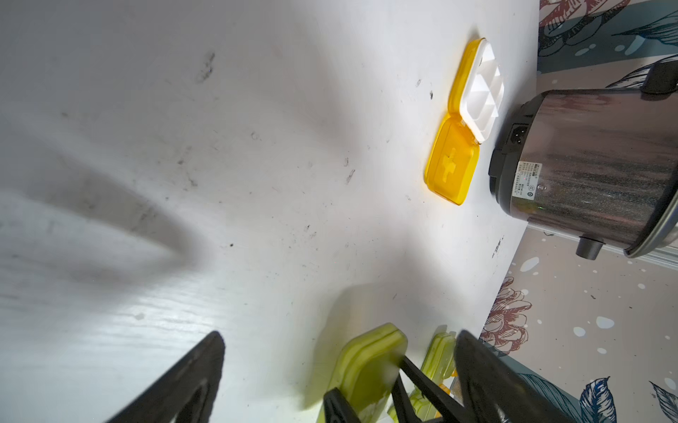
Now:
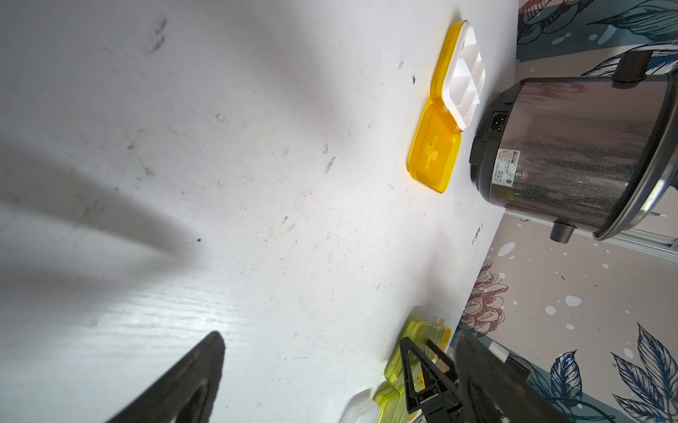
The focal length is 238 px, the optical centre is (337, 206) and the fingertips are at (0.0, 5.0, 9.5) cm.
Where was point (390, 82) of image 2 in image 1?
[408, 99]
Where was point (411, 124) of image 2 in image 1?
[429, 138]
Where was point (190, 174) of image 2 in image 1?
[227, 185]
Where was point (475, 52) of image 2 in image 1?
[494, 67]
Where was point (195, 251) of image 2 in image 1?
[227, 255]
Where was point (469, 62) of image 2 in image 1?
[487, 78]
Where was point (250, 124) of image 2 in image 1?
[279, 141]
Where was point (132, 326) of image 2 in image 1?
[172, 321]
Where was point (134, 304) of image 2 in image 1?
[174, 301]
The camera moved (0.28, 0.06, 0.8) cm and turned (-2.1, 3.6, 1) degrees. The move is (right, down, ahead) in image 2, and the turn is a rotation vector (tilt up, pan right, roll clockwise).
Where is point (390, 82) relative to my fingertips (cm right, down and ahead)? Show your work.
In image 1: (408, 99)
Lens distortion: small
Corrected for the turn = (408, 99) rotated by (2.1, -3.6, -1) degrees = (391, 89)
Parallax in y = 89 - 82 = 7 px, too small to triangulate
Depth ≈ 17.7 cm
Right of the camera ≈ 3.9 cm
Down from the camera ≈ -8.7 cm
Offset = (right, down, depth) - fingertips = (3.9, -8.7, 17.7) - (0.0, 5.0, 9.5) = (3.9, -13.7, 8.2) cm
Would closing now pinch that exact spot? no
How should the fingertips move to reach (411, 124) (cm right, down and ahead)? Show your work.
In image 1: (429, 138)
Lens distortion: small
Corrected for the turn = (429, 138) rotated by (2.1, -3.6, -1) degrees = (412, 129)
Parallax in y = 129 - 124 = 5 px, too small to triangulate
Depth ≈ 21.7 cm
Right of the camera ≈ 6.8 cm
Down from the camera ≈ -7.0 cm
Offset = (right, down, depth) - fingertips = (6.8, -7.0, 21.7) - (0.0, 5.0, 9.5) = (6.8, -12.0, 12.2) cm
Would closing now pinch that exact spot? no
